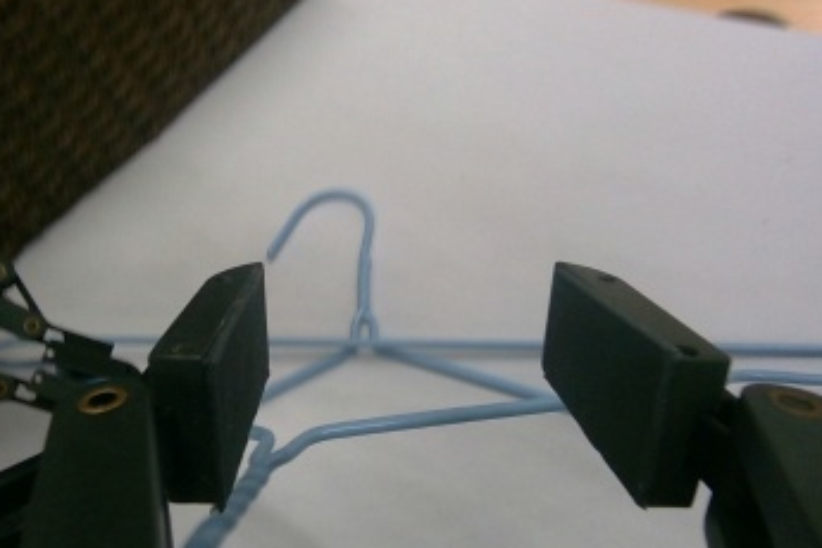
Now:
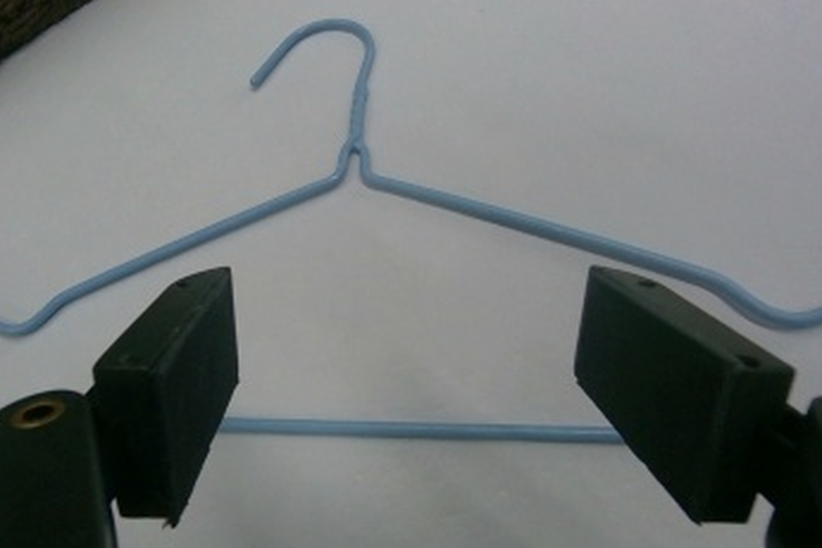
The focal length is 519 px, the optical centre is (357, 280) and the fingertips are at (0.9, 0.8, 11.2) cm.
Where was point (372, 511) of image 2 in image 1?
out of view
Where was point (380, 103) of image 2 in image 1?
[381, 274]
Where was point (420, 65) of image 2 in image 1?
[414, 233]
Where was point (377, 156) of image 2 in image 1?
[383, 325]
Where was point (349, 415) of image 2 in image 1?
out of view
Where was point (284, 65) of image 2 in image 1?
[296, 234]
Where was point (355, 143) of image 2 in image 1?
[364, 313]
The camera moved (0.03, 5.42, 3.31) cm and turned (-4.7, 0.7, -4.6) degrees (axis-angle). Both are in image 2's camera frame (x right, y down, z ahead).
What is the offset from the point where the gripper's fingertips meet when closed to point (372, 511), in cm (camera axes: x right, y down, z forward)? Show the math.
Same point in image 1: out of view, so can't triangulate
Depth ≈ 15.9 cm
Right of the camera = (x − centre x) × depth / focal length = (372 − 357) × 15.9 / 519 = 0.5 cm
Down from the camera = (y − centre y) × depth / focal length = (511 − 280) × 15.9 / 519 = 7.1 cm
Offset = (right, down, depth) − fingertips = (0.5, 7.1, 15.9) − (0.9, 0.8, 11.2) = (-0.4, 6.3, 4.7) cm
Between the fingers? no
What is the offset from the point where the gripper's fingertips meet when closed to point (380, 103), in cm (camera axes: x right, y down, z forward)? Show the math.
Same point in image 1: (381, 274)
Lens distortion: small
With the camera's turn undone = (381, 274) rotated by (4.7, -0.7, 4.6) degrees = (377, 233)
Disparity in y = 233 − 103 = 130 px
Pixels from centre = 233 − 280 = -47 px
Depth = (focal length × move down − pixels from centre × move ahead) / disparity = (519 × 5.42 − (-47) × 3.31) / 130 = (2812.98 − (-155.57)) / 130 = 2968.55 / 130 = 22.8 cm
Right of the camera = (x − centre x) × depth / focal length = (380 − 357) × 22.8 / 519 = 1.0 cm
Down from the camera = (y − centre y) × depth / focal length = (103 − 280) × 22.8 / 519 = -7.8 cm
Offset = (right, down, depth) − fingertips = (1.0, -7.8, 22.8) − (0.9, 0.8, 11.2) = (0.1, -8.6, 11.6) cm
Between the fingers? no
